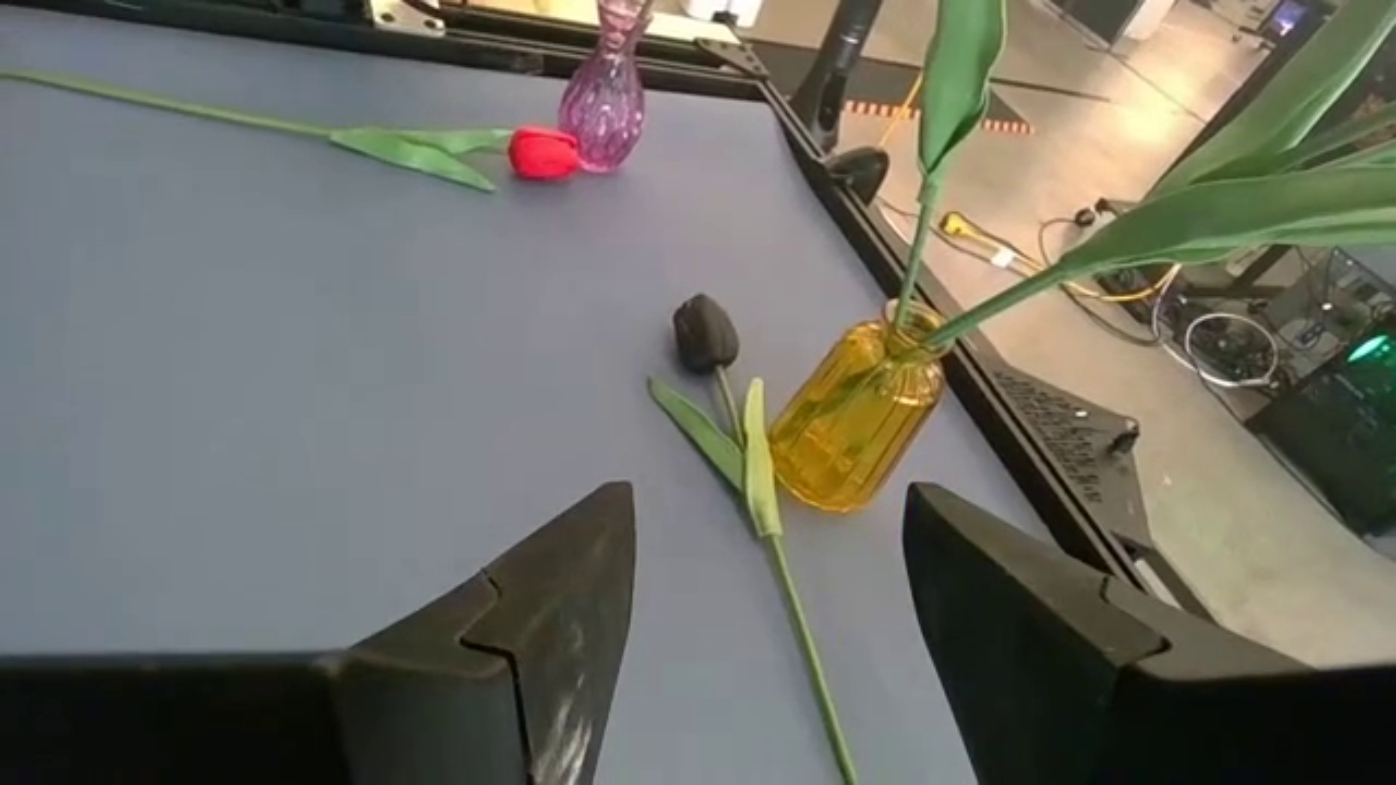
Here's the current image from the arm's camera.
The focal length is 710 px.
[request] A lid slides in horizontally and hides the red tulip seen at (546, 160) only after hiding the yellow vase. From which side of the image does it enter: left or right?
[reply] right
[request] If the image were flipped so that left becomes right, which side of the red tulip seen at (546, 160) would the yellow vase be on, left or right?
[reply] left
